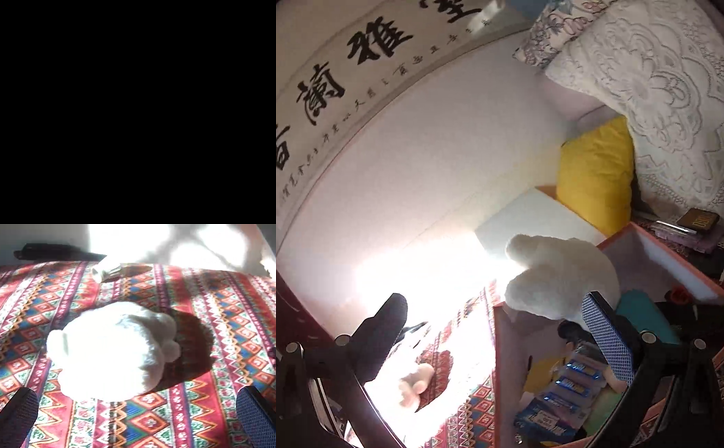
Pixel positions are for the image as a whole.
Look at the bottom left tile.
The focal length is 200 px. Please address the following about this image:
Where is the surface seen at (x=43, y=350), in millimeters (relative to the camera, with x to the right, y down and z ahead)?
(-182, 31, 357)

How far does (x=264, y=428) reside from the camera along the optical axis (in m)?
0.071

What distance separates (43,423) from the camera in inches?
9.98

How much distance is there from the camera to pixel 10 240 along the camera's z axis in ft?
2.034

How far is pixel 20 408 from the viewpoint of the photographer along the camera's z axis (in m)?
0.079

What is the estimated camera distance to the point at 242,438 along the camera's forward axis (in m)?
0.249

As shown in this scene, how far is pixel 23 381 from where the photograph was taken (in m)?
0.300

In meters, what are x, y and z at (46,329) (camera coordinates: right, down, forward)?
(-0.196, -0.011, 0.399)

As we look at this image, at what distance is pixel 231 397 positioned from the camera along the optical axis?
0.990 ft

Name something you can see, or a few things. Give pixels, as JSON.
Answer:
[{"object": "small white bottle", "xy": [106, 270]}, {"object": "white plush toy", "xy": [116, 351]}]

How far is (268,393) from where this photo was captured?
0.936 feet
